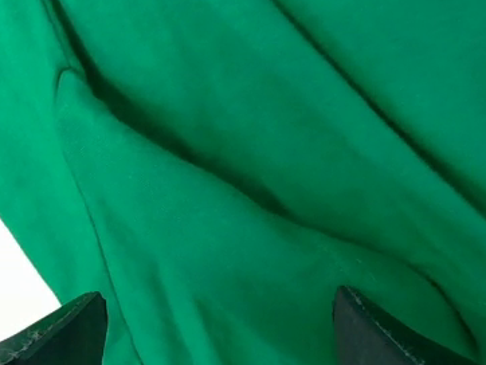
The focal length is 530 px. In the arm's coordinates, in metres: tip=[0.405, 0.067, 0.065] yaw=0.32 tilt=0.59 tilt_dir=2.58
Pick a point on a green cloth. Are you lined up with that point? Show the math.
Green cloth: pixel (224, 113)
Where the gripper would land: (251, 260)
Error right in the image ≈ -0.012 m
Error up in the image ≈ 0.045 m
Image right, in the arm's axes = (cos(yaw), sin(yaw)) = (cos(0.32), sin(0.32)) = (0.949, 0.315)
Image up, in the arm's axes = (-sin(yaw), cos(yaw)) = (-0.315, 0.949)
Move = error right * image right + error up * image up = -0.012 * (0.949, 0.315) + 0.045 * (-0.315, 0.949) = (-0.026, 0.039) m
Goal = tip + move = (0.405, 0.067) + (-0.026, 0.039) = (0.379, 0.106) m
Distance to move = sqrt((-0.026)^2 + 0.039^2) = 0.047 m
Lined up (within 0.02 m)? 0.047 >= 0.02, so no
